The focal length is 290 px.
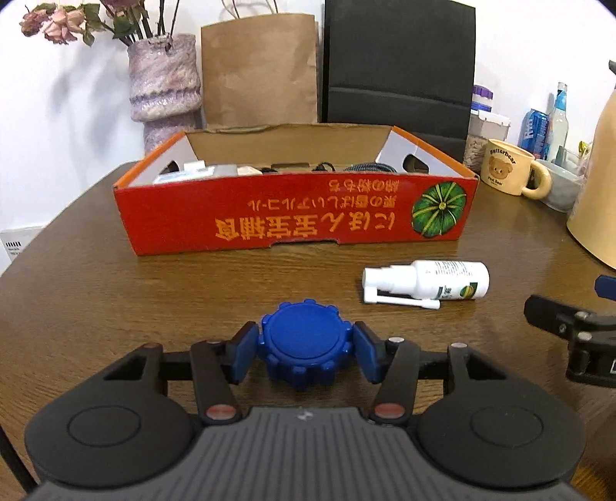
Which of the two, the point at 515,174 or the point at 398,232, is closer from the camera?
the point at 398,232

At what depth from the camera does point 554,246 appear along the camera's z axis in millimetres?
272

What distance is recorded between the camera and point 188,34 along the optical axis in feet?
1.119

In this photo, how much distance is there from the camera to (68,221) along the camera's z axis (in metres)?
0.306

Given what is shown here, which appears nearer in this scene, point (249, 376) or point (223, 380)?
point (223, 380)

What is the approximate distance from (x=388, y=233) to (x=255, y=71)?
14.39 inches

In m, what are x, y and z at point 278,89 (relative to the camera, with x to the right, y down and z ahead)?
(-0.047, -0.280, 0.422)

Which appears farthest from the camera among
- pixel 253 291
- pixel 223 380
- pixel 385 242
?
pixel 385 242

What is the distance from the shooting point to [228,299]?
0.660 feet

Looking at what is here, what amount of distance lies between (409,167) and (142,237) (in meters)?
0.324

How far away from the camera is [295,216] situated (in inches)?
9.18

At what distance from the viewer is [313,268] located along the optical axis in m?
0.232

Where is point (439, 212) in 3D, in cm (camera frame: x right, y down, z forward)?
(12.3, -4.1, 24.6)

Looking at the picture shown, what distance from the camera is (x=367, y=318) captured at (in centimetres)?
18.8

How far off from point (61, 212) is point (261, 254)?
1.213 ft

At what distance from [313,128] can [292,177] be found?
0.761ft

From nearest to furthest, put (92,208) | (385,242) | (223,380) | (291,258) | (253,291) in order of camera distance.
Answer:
(223,380) < (253,291) < (291,258) < (385,242) < (92,208)

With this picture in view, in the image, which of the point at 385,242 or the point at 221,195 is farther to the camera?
the point at 385,242

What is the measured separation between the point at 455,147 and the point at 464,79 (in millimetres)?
130

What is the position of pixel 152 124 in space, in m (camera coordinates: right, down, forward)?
(-0.266, -0.228, 0.406)

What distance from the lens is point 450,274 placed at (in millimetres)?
186

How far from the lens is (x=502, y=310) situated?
19.0 centimetres

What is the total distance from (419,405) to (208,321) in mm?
142
